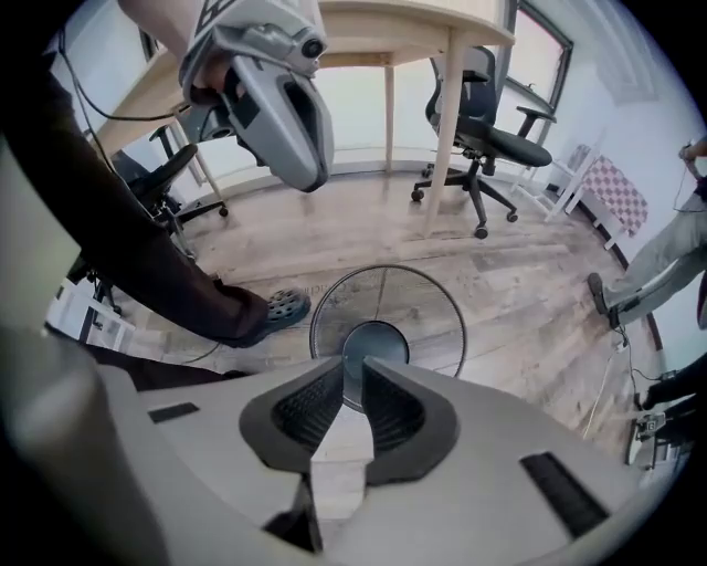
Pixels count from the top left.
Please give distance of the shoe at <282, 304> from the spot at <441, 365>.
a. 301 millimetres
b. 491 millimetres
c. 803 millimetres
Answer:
b. 491 millimetres
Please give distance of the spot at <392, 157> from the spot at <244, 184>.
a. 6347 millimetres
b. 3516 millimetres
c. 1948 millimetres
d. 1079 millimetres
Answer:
d. 1079 millimetres
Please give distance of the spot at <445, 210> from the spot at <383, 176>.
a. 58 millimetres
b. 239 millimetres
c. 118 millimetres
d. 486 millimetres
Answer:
d. 486 millimetres
